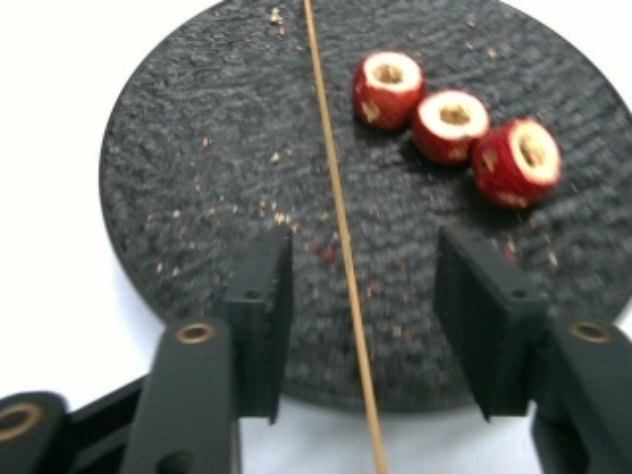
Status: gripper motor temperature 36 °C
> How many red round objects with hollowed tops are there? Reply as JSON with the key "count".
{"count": 3}
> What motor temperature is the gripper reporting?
The gripper motor is reporting 36 °C.
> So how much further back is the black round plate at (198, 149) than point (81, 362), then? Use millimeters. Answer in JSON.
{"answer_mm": 25}
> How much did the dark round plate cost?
The photo can't tell me what the plate cost.
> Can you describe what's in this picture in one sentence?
A black gripper is positioned over a round, dark, textured plate with a thin wooden stick lying across it, three red, hollowed-out round objects near the top right, and scattered crumbs.
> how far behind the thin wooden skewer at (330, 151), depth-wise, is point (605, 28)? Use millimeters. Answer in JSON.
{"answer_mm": 61}
